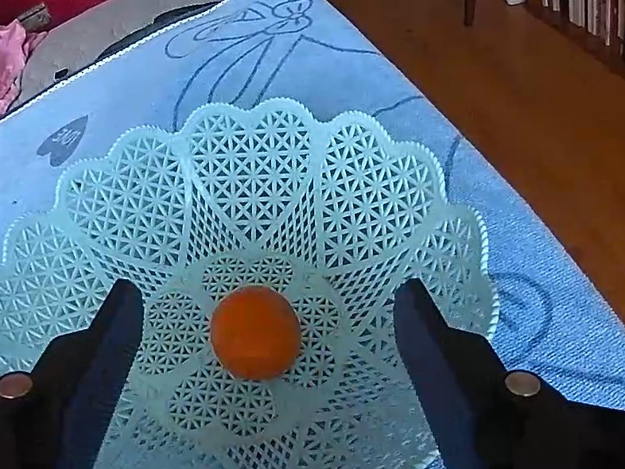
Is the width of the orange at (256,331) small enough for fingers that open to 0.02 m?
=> no
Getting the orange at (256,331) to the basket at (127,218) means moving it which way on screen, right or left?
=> left
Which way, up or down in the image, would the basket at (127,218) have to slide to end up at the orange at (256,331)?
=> down
